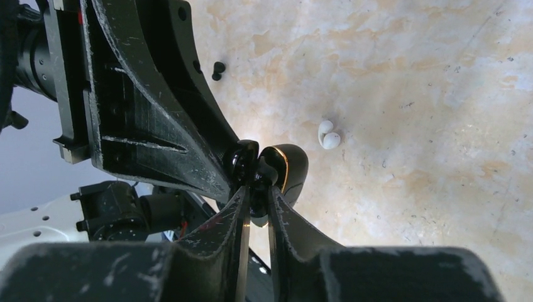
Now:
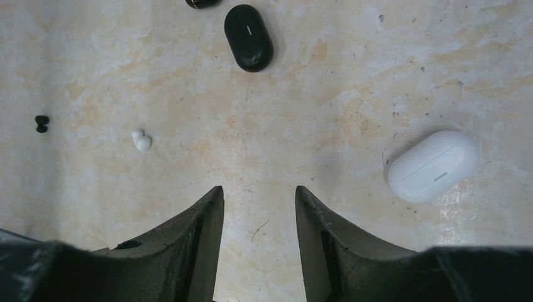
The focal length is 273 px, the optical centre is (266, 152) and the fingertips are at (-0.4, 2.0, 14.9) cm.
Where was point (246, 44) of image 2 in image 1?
out of view
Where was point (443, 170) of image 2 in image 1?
out of view
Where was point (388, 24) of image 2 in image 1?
out of view
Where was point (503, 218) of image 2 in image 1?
out of view
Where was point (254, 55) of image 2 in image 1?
out of view
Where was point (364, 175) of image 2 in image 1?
out of view
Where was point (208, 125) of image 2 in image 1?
[444, 157]
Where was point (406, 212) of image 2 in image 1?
out of view
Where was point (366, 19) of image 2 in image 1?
out of view
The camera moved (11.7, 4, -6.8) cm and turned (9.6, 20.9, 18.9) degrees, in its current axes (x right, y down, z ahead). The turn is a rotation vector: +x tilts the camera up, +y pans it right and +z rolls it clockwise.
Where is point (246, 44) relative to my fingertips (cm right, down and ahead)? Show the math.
Same point in image 1: out of view, so can't triangulate
Depth by eye ≈ 25.5 cm
Right of the camera = (x - centre x) * depth / focal length = (246 - 266) * 25.5 / 273 = -1.9 cm
Down from the camera = (y - centre y) * depth / focal length = (44 - 152) * 25.5 / 273 = -10.1 cm
From the fingertips = (right, down, depth) - fingertips = (-1.9, -10.1, 25.5) - (-0.4, 2.0, 14.9) = (-1.5, -12.1, 10.6) cm
Between the fingers? no
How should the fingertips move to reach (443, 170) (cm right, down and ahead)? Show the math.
Same point in image 1: out of view, so can't triangulate
Depth by eye ≈ 20.0 cm
Right of the camera = (x - centre x) * depth / focal length = (443 - 266) * 20.0 / 273 = 13.0 cm
Down from the camera = (y - centre y) * depth / focal length = (170 - 152) * 20.0 / 273 = 1.3 cm
From the fingertips = (right, down, depth) - fingertips = (13.0, 1.3, 20.0) - (-0.4, 2.0, 14.9) = (13.4, -0.7, 5.1) cm
Between the fingers? no
